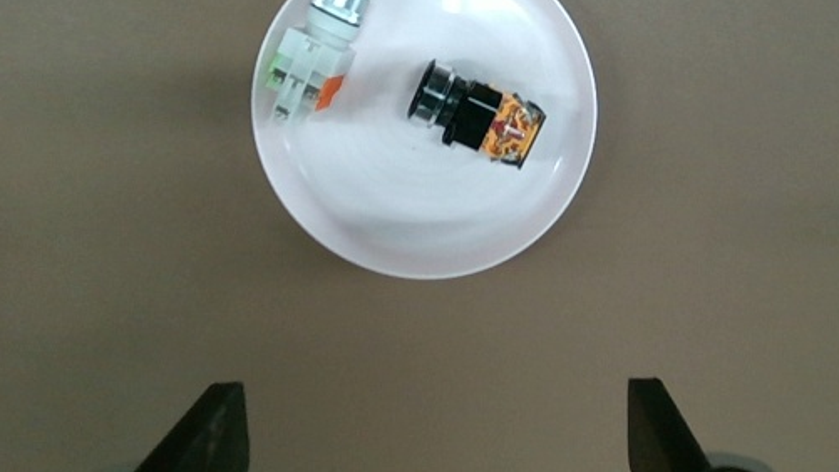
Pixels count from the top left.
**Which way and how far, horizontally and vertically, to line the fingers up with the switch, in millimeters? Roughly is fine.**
12 mm to the right, 62 mm up.

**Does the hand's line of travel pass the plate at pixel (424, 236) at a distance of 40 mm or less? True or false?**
True.

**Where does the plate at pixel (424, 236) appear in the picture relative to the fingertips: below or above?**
Above.

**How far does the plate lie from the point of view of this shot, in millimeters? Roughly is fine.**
Approx. 375 mm.

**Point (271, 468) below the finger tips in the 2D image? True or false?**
True.

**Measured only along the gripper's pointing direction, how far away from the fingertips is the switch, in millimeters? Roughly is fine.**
Approx. 176 mm.

